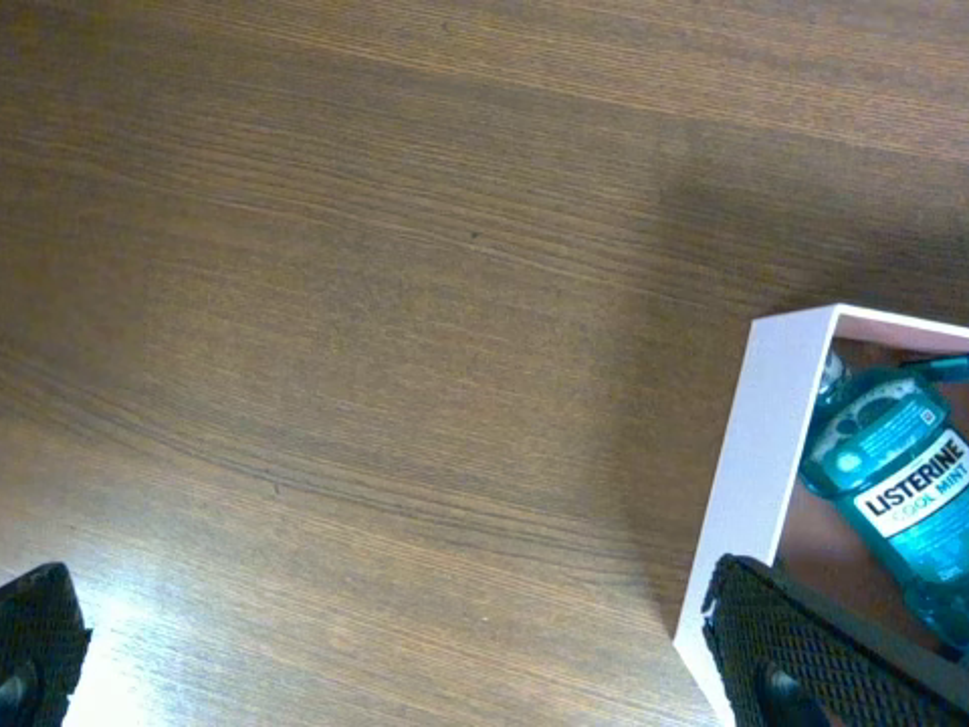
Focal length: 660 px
How big is the gap between the gripper tips and the blue mouthwash bottle?
(a) 524 mm
(b) 228 mm
(c) 346 mm
(d) 151 mm
-> (c) 346 mm
